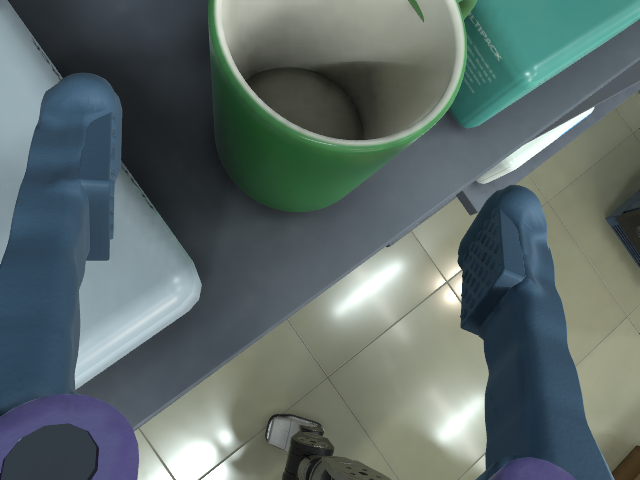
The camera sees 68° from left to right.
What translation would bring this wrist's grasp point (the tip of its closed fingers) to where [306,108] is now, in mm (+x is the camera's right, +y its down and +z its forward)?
(-4, -46, 94)

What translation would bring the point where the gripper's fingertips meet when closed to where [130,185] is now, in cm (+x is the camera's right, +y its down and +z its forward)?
(-6.1, 0.0, 2.4)

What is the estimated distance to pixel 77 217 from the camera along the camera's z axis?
8.5 centimetres

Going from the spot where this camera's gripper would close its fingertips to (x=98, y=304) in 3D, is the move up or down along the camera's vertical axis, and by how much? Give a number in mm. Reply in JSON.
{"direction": "down", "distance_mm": 38}

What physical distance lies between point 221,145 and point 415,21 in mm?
88

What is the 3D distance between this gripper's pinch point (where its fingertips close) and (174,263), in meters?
0.056

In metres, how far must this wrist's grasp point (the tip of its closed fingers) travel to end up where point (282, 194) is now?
0.059

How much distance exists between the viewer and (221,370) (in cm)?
163.5

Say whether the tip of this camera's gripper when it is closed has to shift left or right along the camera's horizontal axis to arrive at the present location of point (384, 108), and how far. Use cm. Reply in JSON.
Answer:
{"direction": "right", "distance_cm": 3.1}

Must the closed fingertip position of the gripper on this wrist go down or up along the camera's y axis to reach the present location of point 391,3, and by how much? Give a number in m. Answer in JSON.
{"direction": "up", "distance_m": 0.068}

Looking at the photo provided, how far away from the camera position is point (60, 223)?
8.2cm

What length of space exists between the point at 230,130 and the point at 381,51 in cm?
7.5

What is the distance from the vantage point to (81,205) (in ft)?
0.291

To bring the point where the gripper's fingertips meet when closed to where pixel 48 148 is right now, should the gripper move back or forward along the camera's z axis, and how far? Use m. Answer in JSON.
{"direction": "back", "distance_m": 0.039}

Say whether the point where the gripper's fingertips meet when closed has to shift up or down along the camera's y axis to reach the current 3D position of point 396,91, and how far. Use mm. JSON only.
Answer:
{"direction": "up", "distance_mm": 43}

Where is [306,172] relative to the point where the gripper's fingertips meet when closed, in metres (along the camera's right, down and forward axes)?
(-0.002, -0.004, 0.023)

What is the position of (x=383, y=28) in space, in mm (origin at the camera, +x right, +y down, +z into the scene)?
(25, -82, 184)

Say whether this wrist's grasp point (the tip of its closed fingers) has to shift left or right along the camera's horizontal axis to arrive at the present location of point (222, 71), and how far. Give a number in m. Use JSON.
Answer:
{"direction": "left", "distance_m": 0.024}

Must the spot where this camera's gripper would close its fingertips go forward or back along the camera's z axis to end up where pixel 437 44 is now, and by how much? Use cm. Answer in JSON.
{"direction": "forward", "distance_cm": 2.5}

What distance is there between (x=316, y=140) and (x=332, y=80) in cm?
11.3
